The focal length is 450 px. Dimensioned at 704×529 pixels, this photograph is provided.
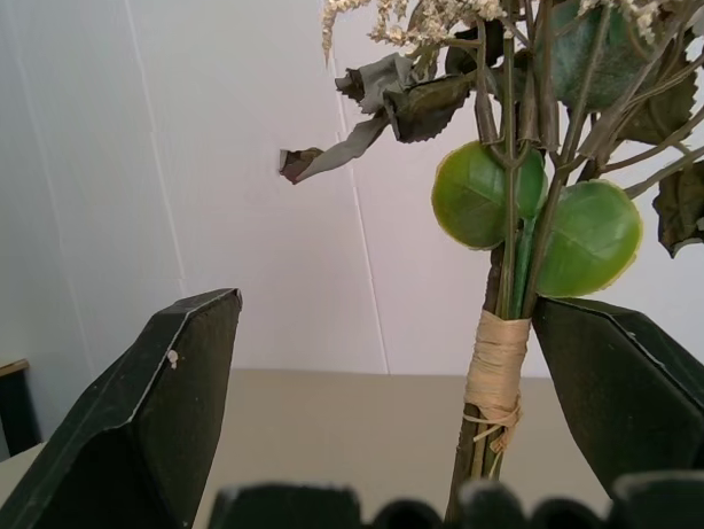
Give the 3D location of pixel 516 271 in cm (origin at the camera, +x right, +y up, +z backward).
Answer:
(3.7, -0.2, -10.2)

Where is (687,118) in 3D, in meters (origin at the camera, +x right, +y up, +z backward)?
(0.083, 0.036, -0.111)

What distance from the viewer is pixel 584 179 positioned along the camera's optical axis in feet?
0.352

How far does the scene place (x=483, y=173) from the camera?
0.102m

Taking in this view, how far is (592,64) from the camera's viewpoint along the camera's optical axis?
0.310 feet

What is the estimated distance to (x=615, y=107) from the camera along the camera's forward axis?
0.098 meters

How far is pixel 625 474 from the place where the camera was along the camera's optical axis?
73mm

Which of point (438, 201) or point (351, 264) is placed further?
point (351, 264)

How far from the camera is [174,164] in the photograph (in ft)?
2.621

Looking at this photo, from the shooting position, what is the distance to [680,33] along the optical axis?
97 mm

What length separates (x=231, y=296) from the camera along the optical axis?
0.103 metres

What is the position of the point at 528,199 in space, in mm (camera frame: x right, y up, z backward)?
(39, 15, -100)

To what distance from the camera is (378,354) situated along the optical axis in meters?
0.680

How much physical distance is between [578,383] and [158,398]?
74mm

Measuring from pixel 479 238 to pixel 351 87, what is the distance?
0.190ft

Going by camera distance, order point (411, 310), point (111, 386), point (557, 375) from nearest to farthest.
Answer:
point (111, 386) → point (557, 375) → point (411, 310)

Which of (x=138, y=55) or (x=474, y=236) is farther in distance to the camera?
(x=138, y=55)

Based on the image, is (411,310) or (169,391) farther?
(411,310)

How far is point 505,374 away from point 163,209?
0.840 m

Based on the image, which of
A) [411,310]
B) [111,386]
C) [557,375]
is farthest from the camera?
[411,310]

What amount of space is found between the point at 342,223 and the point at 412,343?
202 mm

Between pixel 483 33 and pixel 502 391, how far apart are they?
80 millimetres
